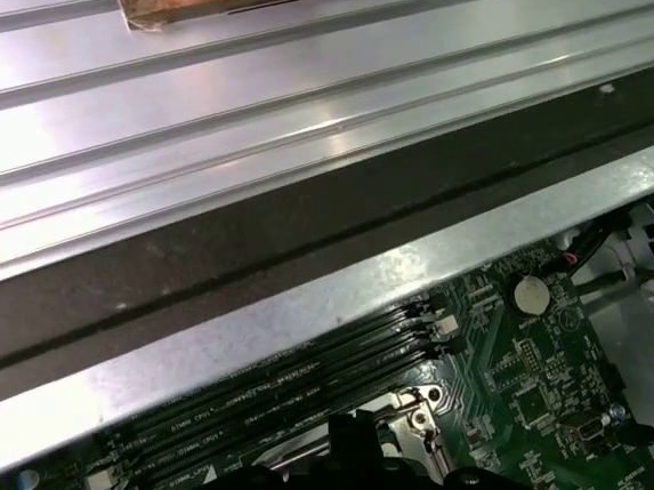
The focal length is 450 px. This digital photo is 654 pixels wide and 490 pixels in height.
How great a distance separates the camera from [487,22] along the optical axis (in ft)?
0.93

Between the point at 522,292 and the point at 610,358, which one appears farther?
the point at 610,358

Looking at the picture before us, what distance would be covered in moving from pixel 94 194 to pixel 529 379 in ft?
0.75

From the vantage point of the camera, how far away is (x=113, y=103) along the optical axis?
0.738 feet

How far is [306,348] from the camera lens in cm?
19.8

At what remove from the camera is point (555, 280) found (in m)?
0.23

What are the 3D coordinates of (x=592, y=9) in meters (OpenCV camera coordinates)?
(0.179, -0.158, 0.304)

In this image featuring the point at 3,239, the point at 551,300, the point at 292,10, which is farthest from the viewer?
the point at 292,10

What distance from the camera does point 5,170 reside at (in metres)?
0.21

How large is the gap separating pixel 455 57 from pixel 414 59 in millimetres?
27

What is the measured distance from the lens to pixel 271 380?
0.632 ft

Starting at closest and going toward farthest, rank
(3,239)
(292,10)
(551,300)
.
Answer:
(3,239) < (551,300) < (292,10)

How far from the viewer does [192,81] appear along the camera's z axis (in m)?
0.24

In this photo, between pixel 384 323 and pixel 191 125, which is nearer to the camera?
pixel 384 323

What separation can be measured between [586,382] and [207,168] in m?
0.22

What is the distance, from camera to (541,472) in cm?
21.0

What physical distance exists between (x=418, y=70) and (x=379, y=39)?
29 millimetres

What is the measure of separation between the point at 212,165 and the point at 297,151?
0.04 metres

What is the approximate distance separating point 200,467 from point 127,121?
16.5cm

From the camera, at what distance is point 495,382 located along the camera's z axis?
0.706 feet

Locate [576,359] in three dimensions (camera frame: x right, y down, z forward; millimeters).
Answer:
(127, 58, 227)

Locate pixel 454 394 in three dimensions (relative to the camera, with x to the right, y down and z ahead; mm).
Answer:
(60, 70, 209)
